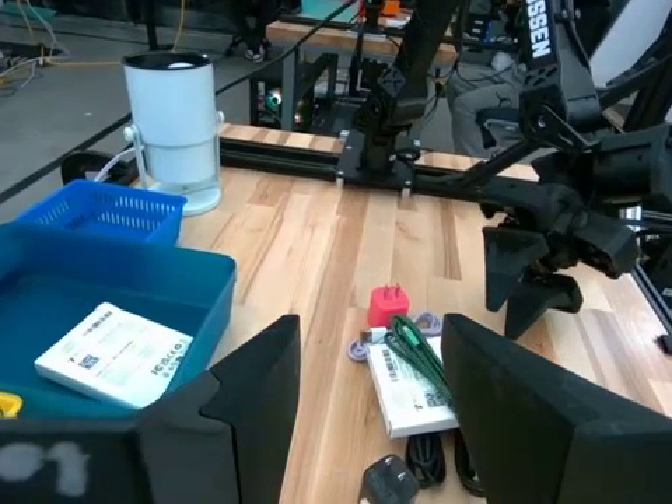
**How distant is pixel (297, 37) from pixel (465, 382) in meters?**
1.913

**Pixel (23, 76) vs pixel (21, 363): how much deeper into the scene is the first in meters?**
3.137

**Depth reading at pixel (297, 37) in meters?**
1.786

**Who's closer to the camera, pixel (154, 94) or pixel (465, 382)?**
pixel (465, 382)

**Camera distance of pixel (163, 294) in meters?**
0.479

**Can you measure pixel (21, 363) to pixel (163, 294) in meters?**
0.137

